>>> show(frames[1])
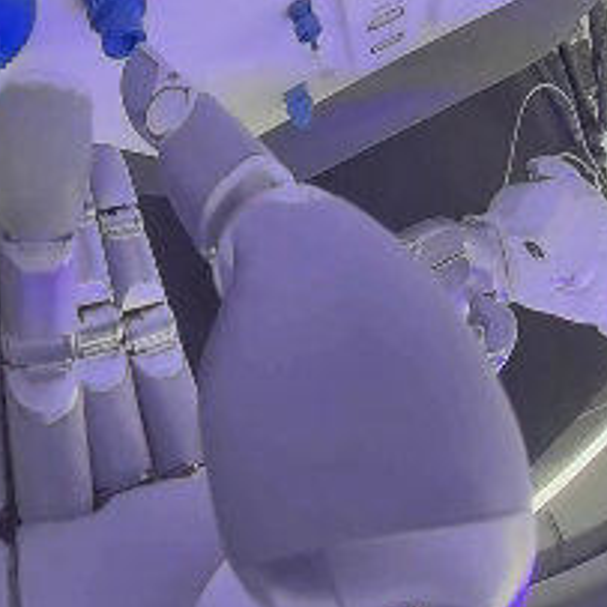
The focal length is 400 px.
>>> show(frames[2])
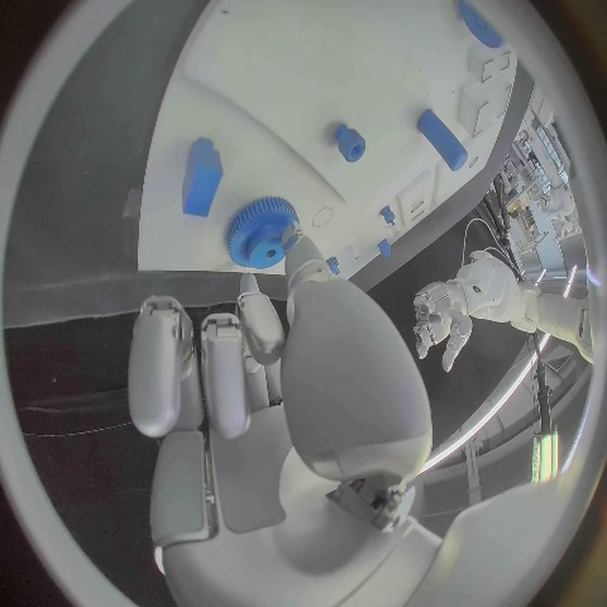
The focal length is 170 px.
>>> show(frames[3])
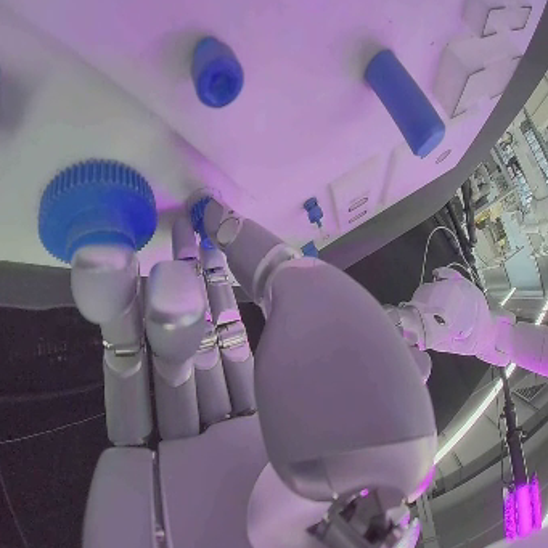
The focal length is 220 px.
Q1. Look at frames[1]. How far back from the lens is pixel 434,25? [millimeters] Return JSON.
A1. {"result_mm": 269}

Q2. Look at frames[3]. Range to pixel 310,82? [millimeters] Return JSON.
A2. {"result_mm": 73}

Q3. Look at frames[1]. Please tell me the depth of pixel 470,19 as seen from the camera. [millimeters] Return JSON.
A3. {"result_mm": 296}

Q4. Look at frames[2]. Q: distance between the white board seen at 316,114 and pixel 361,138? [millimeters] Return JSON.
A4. {"result_mm": 24}

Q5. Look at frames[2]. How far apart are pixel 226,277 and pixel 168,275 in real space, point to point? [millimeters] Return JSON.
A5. {"result_mm": 63}

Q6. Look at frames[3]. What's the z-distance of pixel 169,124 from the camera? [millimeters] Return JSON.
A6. {"result_mm": 64}

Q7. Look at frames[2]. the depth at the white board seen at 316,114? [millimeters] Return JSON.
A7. {"result_mm": 64}

